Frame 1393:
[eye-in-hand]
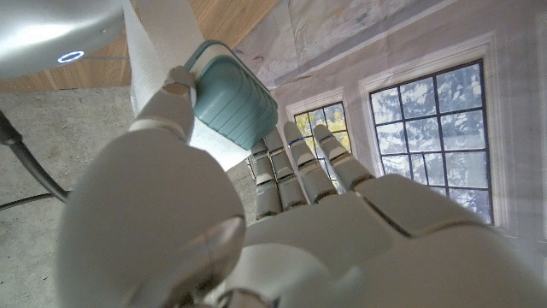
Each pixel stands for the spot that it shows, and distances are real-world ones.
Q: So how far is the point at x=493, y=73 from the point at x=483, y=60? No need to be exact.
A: 22 mm.
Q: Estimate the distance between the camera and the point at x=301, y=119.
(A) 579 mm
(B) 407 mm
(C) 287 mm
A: A
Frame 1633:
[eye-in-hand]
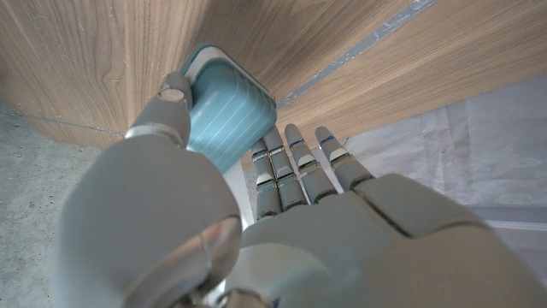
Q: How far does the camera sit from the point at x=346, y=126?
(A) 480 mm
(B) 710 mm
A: A
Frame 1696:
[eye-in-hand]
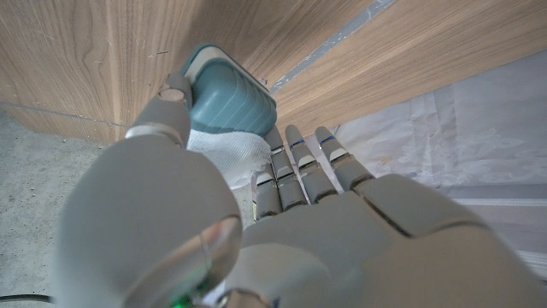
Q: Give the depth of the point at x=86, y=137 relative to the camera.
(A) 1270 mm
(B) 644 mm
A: B
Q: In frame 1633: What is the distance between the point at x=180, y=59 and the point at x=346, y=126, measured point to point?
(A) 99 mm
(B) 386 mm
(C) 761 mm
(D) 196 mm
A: B
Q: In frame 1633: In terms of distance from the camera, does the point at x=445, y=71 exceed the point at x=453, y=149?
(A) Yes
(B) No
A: B
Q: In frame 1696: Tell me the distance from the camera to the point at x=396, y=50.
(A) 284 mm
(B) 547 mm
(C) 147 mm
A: A
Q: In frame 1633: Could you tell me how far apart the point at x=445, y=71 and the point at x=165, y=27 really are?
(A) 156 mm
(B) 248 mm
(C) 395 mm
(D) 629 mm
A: C
